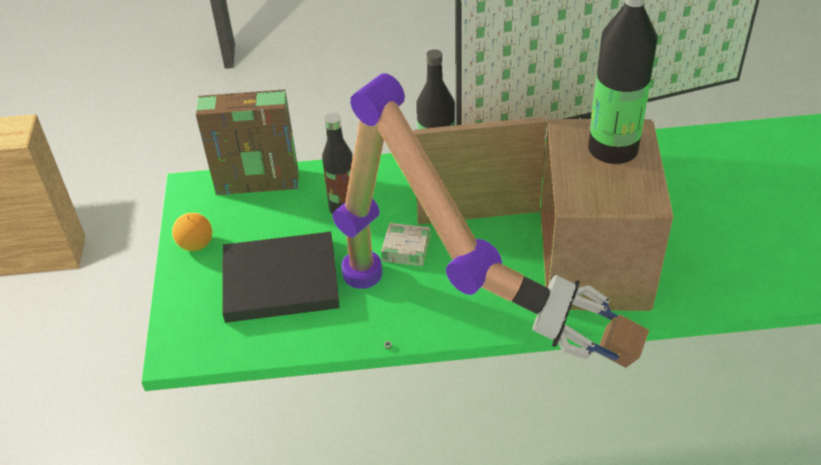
Q: From the camera, how far is the spot at pixel (638, 308) (feet)?
A: 5.7 feet
Q: Distance of the monitor near (562, 47) from the lens (feet)?
A: 5.8 feet
Q: Of the spot at pixel (545, 432) and the bottle near (336, 163), which is a longer way from the camera?
A: The spot at pixel (545, 432)
Q: Between the spot at pixel (477, 391) and the box near (279, 277), what's closest to the camera?
A: The box near (279, 277)
